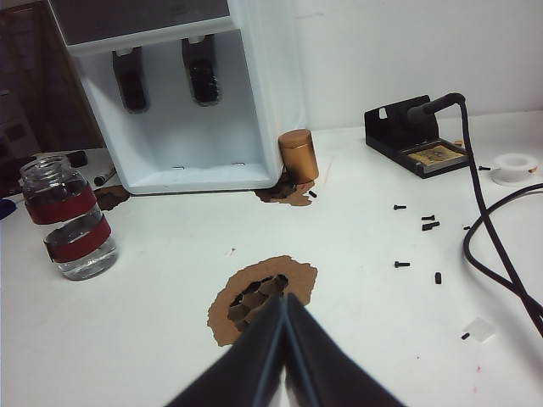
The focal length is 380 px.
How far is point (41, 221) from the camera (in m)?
0.39
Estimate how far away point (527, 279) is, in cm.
32.4
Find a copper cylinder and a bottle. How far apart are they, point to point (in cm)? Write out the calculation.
Copper cylinder: at (297, 142), depth ≈ 53.1 cm
Bottle: at (61, 203), depth ≈ 39.0 cm
Gap across the image ≈ 25.9 cm
Depth gap = 53.1 - 39.0 = 14.1 cm
Straight-line distance = √(gap across the image² + depth gap²) = √(25.9² + 14.1²) = 29.5 cm
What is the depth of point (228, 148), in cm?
58.3
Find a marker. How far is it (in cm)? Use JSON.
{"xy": [103, 178], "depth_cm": 68.4}
